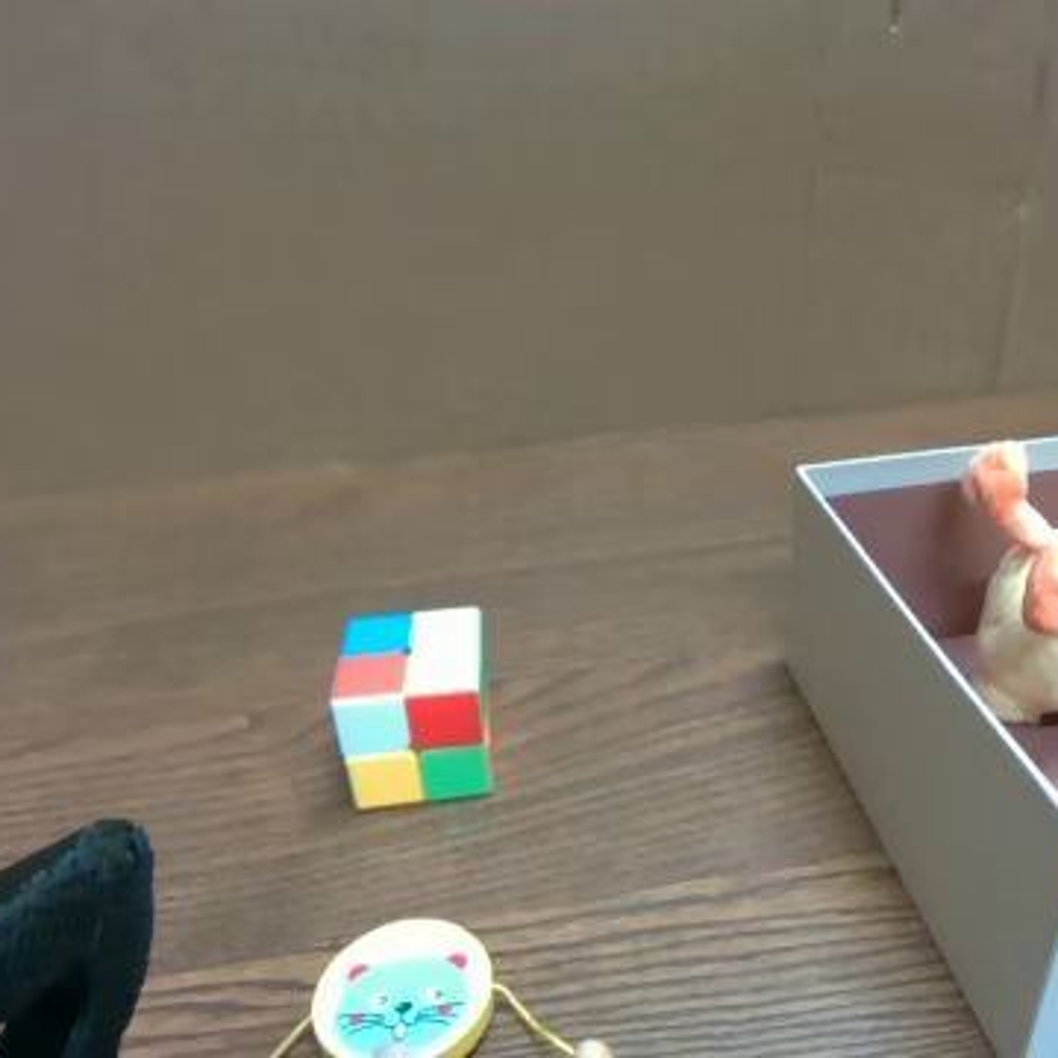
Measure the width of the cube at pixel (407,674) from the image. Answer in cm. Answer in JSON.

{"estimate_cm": 5.0}

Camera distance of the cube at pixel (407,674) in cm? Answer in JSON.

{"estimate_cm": 32.3}

